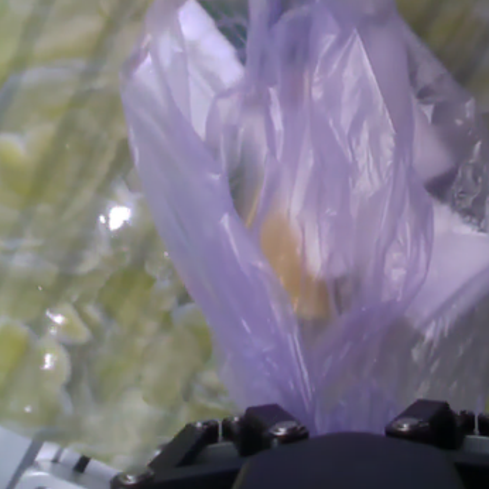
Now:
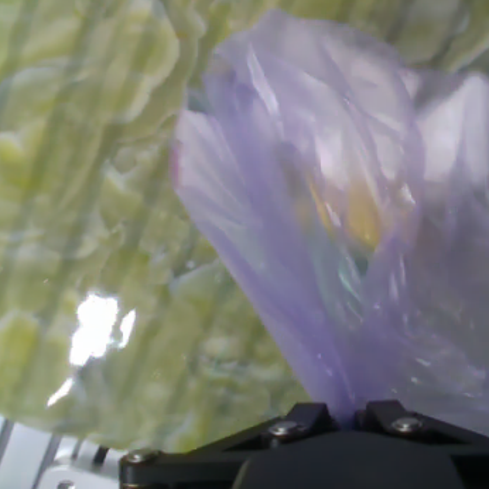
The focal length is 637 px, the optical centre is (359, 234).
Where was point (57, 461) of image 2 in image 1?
[36, 463]
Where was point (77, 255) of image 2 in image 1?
[76, 270]
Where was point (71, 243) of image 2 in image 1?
[71, 258]
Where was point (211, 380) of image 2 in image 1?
[204, 409]
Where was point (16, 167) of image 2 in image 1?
[17, 172]
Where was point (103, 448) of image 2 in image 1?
[85, 458]
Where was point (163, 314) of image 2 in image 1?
[162, 340]
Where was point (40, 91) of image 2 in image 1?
[50, 92]
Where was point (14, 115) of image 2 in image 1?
[20, 116]
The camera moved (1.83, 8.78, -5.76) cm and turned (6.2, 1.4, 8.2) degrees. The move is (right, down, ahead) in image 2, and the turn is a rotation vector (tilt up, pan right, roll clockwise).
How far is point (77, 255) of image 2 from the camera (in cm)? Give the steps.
In image 1: (76, 270)
Lens distortion: small
Without the rotation = (76, 270) rotated by (-6.2, -1.4, -8.2) degrees = (66, 383)
Parallax in y = 383 - 255 = 128 px
Pixels from centre = 383 - 234 = 149 px
Depth = (focal length * move down - pixels from centre * move ahead) / parallax = (637 * 8.78 - 149 * (-5.76)) / 128 = (5592.86 - (-858.24)) / 128 = 6451.1 / 128 = 50.4 cm
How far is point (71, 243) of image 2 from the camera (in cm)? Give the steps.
In image 1: (71, 258)
Lens distortion: small
Without the rotation = (71, 258) rotated by (-6.2, -1.4, -8.2) degrees = (60, 371)
Parallax in y = 371 - 243 = 128 px
Pixels from centre = 371 - 234 = 137 px
Depth = (focal length * move down - pixels from centre * move ahead) / parallax = (637 * 8.78 - 137 * (-5.76)) / 128 = (5592.86 - (-789.12)) / 128 = 6381.98 / 128 = 49.9 cm
